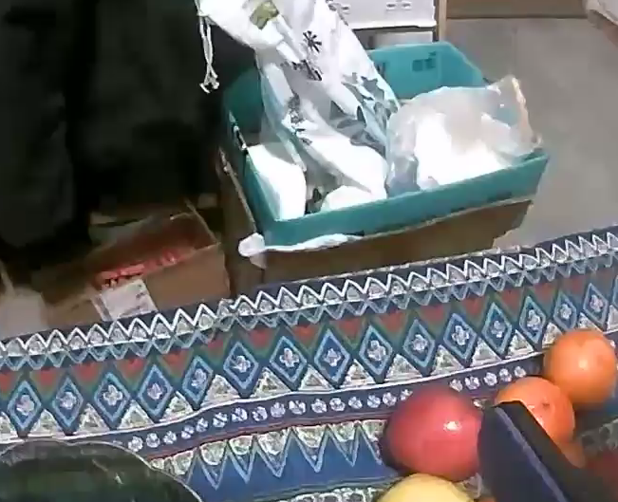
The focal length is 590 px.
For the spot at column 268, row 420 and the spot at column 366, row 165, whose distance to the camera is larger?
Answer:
the spot at column 366, row 165
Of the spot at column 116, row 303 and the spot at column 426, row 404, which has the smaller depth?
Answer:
the spot at column 426, row 404
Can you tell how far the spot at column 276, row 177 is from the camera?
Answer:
0.664 m
